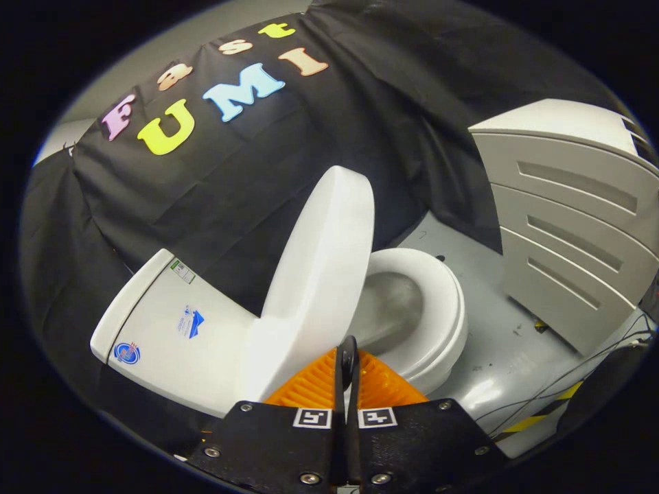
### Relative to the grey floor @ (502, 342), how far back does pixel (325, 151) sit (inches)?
19.3 inches

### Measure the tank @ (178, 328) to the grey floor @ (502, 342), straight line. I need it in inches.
32.3 inches

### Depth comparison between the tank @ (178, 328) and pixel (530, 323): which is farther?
Pixel (530, 323)

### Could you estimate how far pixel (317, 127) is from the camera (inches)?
35.9 inches

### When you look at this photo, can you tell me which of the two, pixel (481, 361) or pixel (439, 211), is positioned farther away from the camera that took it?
Pixel (439, 211)

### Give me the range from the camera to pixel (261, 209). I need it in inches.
38.5 inches

